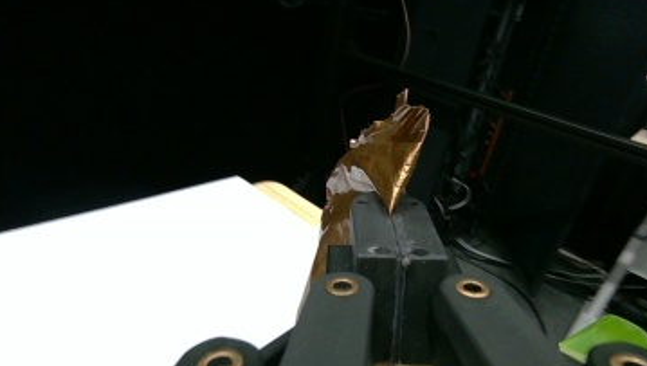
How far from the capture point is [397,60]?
4.286 feet

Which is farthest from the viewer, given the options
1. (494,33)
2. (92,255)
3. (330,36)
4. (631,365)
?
(494,33)

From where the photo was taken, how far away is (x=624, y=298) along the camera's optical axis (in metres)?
1.54

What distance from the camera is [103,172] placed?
2.798 feet

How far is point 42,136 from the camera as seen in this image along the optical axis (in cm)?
74.6

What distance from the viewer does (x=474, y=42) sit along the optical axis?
1.13 metres

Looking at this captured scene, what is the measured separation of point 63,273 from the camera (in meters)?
0.38

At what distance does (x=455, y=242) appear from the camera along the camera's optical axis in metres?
1.72

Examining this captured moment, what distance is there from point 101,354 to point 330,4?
1.05 meters

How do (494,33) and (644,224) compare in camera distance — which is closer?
(644,224)

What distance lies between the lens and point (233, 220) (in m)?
0.49

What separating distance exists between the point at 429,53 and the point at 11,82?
3.404 ft

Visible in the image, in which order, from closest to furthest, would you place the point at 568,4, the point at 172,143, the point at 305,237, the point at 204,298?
the point at 204,298 → the point at 305,237 → the point at 172,143 → the point at 568,4

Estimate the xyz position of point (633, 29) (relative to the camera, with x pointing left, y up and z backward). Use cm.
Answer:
(-86.0, 42.6, -104.3)

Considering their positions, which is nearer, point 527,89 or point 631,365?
point 631,365

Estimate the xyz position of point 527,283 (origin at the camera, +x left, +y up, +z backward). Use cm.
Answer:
(-74.6, -36.9, -137.7)

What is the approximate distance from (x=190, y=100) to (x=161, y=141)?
11.8 cm

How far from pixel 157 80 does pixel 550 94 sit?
1326mm

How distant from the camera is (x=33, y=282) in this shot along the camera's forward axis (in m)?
0.36

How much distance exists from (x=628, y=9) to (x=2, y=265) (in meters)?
1.47

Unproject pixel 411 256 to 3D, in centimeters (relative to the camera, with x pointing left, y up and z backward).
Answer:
(-1.8, -1.5, -7.7)

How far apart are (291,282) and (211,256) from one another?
92 millimetres

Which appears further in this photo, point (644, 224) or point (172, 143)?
point (644, 224)
